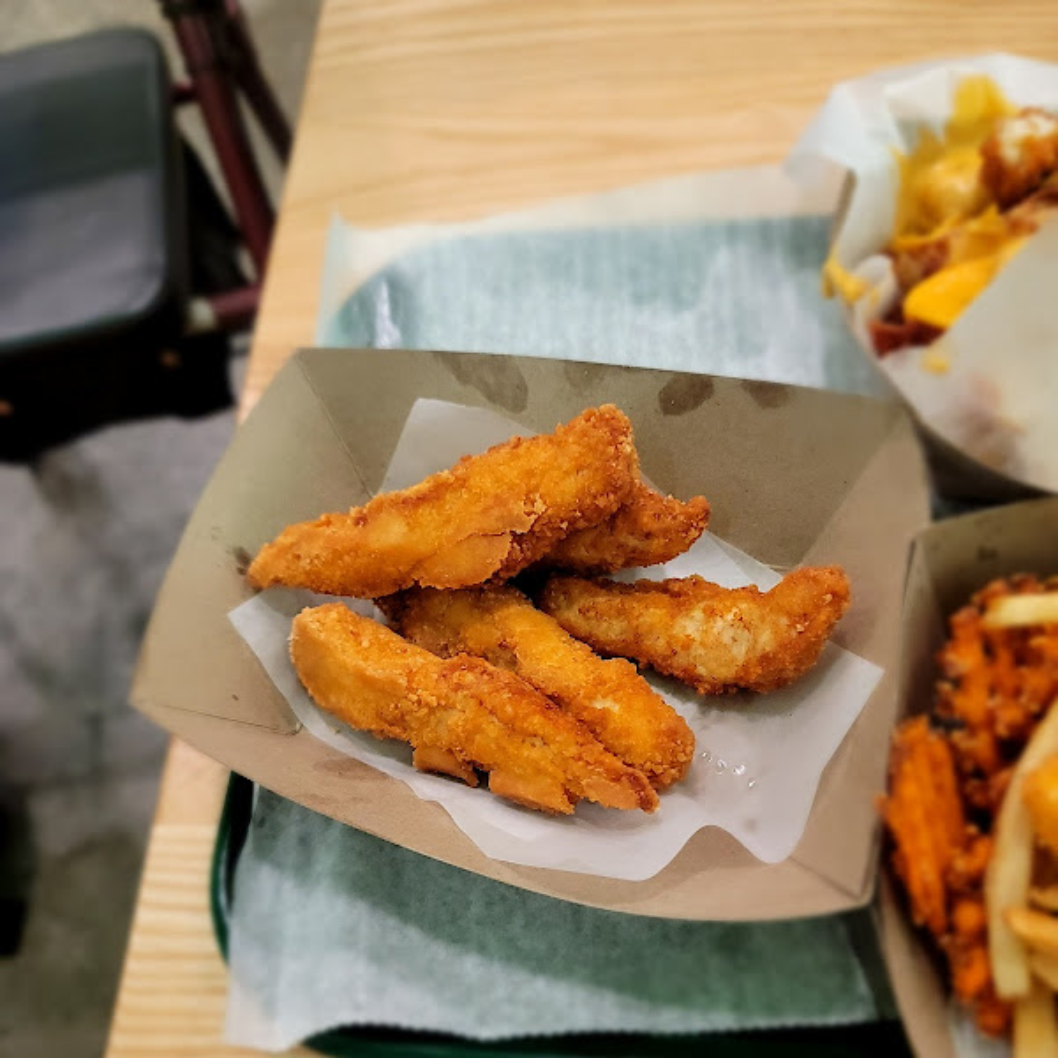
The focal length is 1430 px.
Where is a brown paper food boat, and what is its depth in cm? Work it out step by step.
Location: (683, 448)
Opposite edges: (168, 575), (894, 603)
Apparent span = √((894 − 168)² + (603 − 575)²) = 727 px
Physical span ≈ 20.1 cm
Depth = focal length × physical span / apparent span = 1430 × 20.1 / 727 = 39.5 cm
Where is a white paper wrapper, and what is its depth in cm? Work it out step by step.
Location: (729, 734)
Opposite edges: (268, 591), (813, 792)
Apparent span = √((813 − 268)² + (792 − 591)²) = 581 px
Physical span ≈ 15.3 cm
Depth = focal length × physical span / apparent span = 1430 × 15.3 / 581 = 37.7 cm
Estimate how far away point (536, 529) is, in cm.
38.9
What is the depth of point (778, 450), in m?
0.41
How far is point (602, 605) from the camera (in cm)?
40.5
